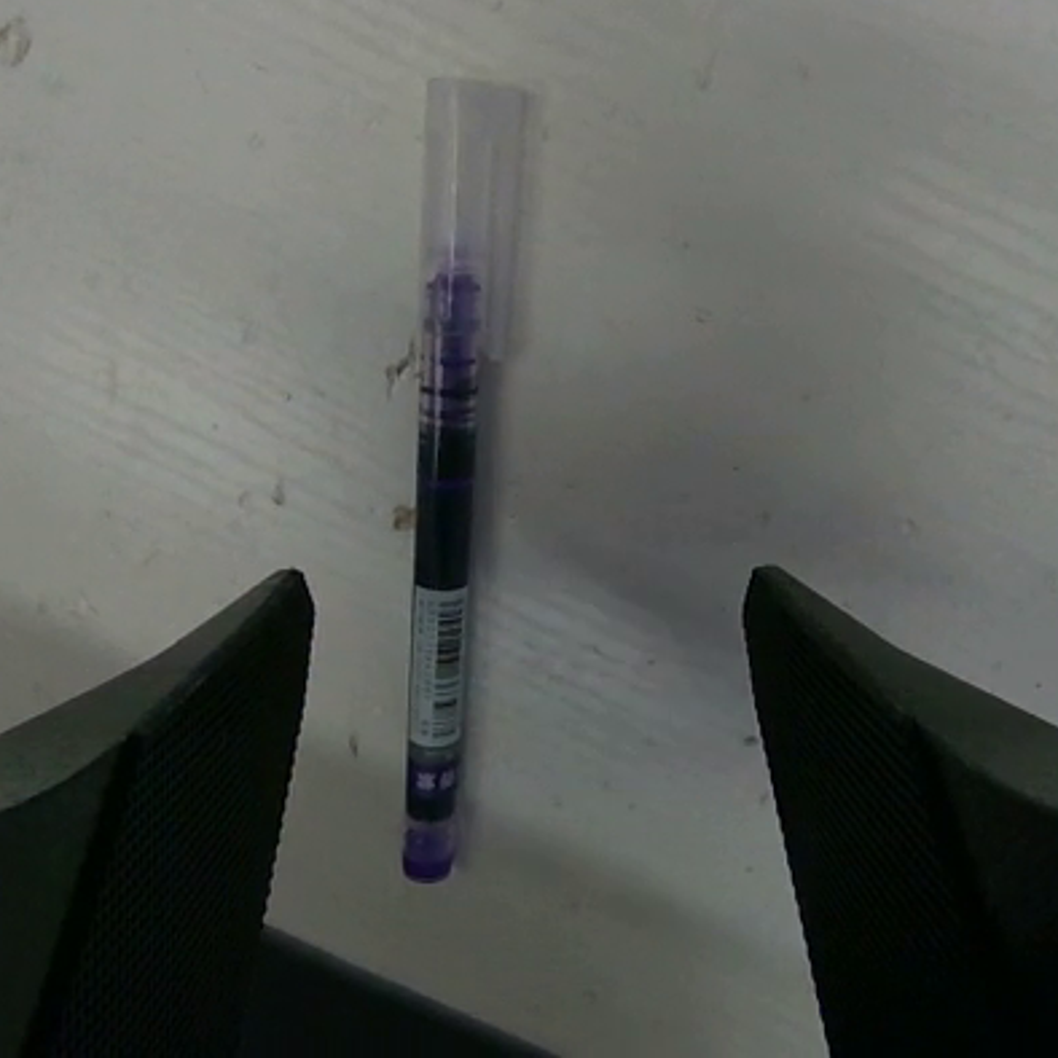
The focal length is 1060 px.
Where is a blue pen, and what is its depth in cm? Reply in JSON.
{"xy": [473, 124], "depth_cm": 16.9}
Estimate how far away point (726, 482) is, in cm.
17.4
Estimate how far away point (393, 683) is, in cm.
19.4
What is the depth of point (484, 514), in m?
0.18
